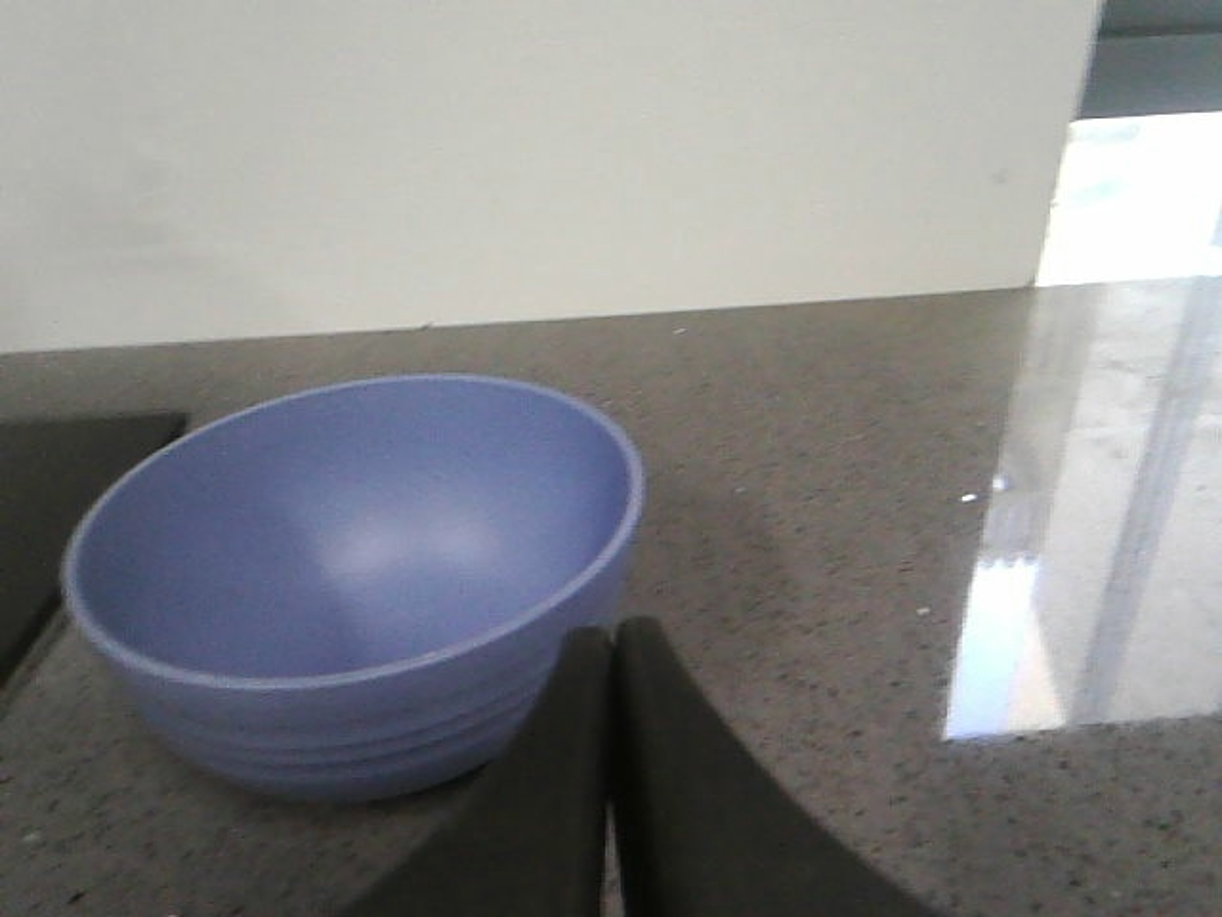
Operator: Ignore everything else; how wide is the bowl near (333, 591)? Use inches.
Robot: 4.8 in
